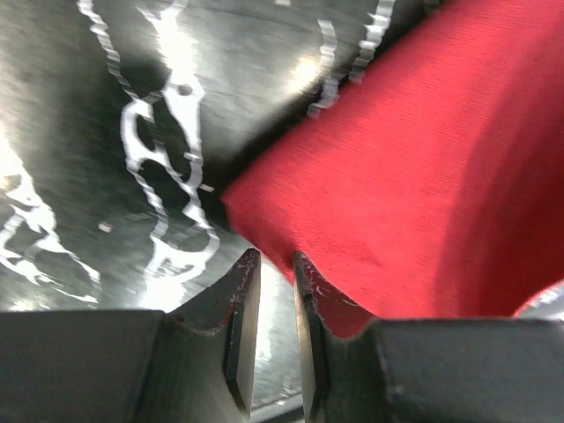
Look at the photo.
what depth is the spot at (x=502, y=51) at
The distance from the camera to the spot at (x=502, y=51) is 156 mm.

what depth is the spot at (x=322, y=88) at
The distance from the camera to the spot at (x=322, y=88) is 136 mm.

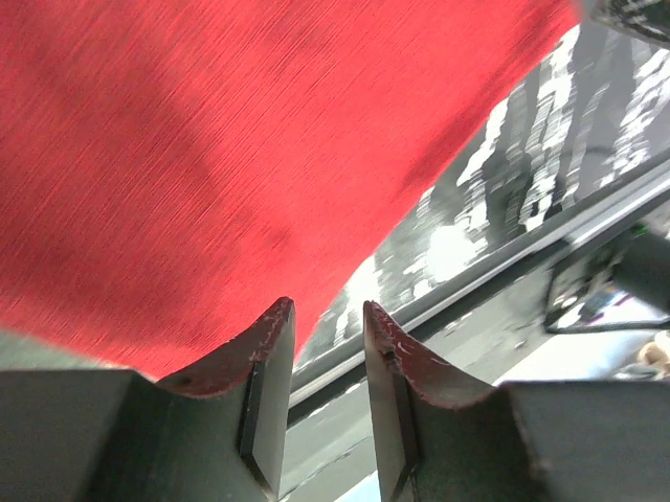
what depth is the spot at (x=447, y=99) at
The distance from the camera to the spot at (x=447, y=99) is 183 mm.

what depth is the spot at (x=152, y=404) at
The distance from the camera to the spot at (x=152, y=404) is 43 mm.

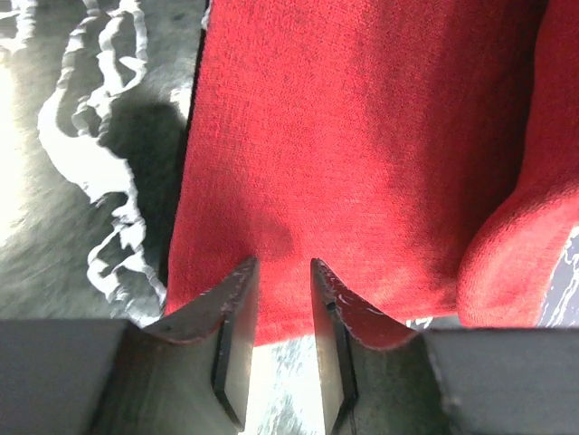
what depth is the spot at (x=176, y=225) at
The distance from the camera to the spot at (x=176, y=225) is 132 mm.

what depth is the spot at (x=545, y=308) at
The distance from the camera to the spot at (x=545, y=308) is 316 mm.

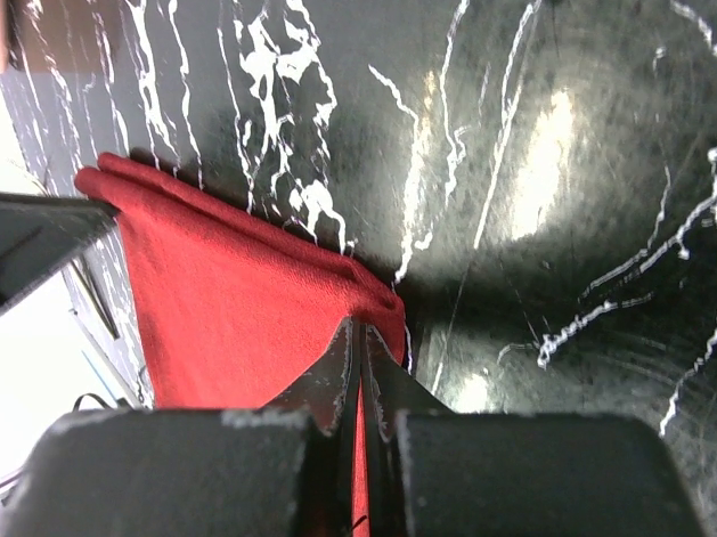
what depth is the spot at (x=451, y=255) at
The distance from the camera to the spot at (x=451, y=255) is 126 mm.

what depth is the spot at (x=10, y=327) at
The distance from the camera to the spot at (x=10, y=327) is 676 mm.

